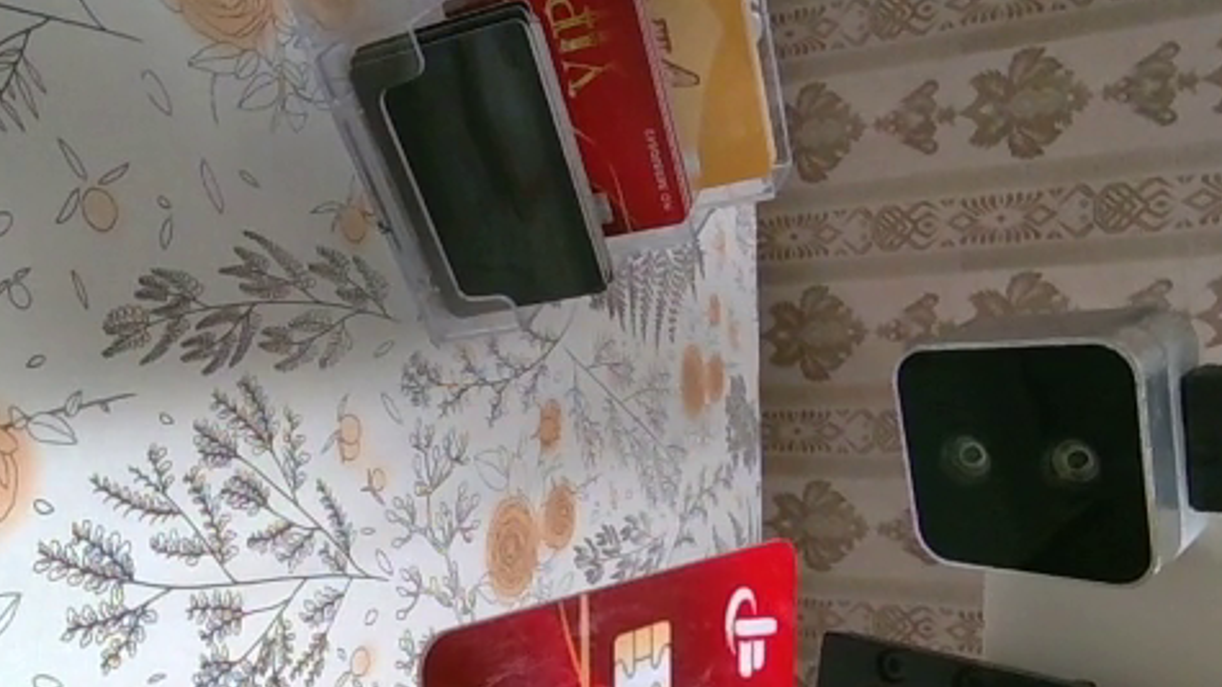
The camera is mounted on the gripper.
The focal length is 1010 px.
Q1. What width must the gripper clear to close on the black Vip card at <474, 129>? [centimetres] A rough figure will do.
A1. 5 centimetres.

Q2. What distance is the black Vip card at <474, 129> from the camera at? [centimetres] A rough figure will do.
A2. 29 centimetres.

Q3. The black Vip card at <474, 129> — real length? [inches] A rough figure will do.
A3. 3 inches.

